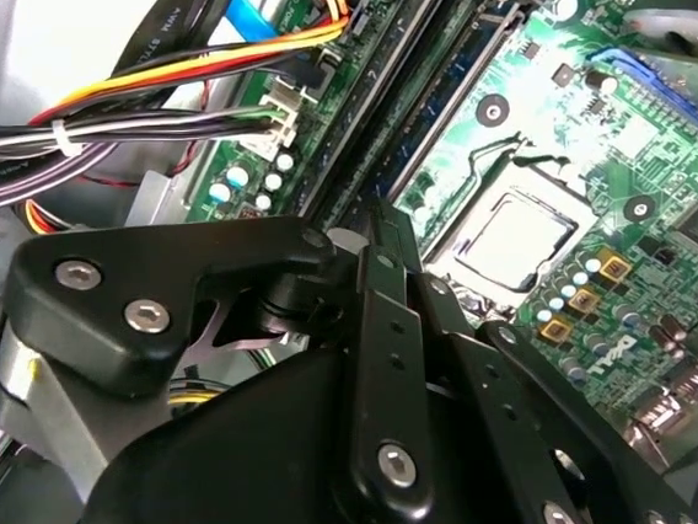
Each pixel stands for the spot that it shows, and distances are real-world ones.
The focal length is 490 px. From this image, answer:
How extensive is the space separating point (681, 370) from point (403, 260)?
184mm

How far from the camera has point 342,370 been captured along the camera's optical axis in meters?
0.09

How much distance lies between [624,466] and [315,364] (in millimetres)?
60

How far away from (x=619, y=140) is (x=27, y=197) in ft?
0.65

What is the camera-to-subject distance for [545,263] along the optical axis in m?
0.20

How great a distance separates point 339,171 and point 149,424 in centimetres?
12.6

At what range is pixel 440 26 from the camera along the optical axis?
15.7 cm

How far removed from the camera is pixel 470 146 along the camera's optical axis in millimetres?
180

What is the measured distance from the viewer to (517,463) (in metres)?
0.07

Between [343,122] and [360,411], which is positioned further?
[343,122]

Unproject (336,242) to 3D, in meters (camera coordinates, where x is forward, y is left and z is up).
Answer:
(0.129, 0.003, 0.005)

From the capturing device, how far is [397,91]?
0.17m

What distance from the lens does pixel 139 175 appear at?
20.1 centimetres

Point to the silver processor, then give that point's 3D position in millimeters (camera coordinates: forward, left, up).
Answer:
(519, 238), at (194, -68, 10)

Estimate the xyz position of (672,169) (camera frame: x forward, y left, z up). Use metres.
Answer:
(0.186, -0.124, 0.036)

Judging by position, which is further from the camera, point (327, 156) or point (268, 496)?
point (327, 156)

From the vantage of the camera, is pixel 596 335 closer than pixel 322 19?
No

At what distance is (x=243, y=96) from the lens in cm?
17.1
